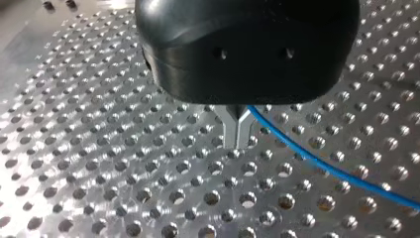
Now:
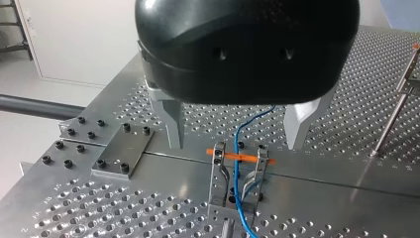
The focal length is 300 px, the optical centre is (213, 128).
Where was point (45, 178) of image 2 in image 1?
[49, 17]
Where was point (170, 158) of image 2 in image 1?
out of view
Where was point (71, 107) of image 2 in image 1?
out of view
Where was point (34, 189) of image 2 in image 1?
[40, 27]
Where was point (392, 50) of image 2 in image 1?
out of view
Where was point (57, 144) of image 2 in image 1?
out of view
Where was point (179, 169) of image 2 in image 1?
out of view
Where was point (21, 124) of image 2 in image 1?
hidden
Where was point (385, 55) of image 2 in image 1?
out of view
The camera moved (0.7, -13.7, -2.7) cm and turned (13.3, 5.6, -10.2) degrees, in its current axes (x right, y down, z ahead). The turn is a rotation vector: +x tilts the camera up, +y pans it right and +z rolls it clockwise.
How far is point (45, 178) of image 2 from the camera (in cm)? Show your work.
Same point in image 1: (49, 17)
Lens distortion: small
Without the rotation = (49, 17) rotated by (-13.3, -5.6, 10.2) degrees = (38, 58)
Disparity in y = 58 − 178 = -120 px
Pixels from centre = 58 − 128 = -70 px
Depth = (focal length × move down − pixels from centre × move ahead) / disparity = (300 × (-13.7) − (-70) × (-2.7)) / (-120) = (-4110 − 189) / (-120) = -4299 / (-120) = 35.8 cm
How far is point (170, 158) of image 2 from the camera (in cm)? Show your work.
Same point in image 1: out of view, so can't triangulate
Depth by eye ≈ 40.7 cm
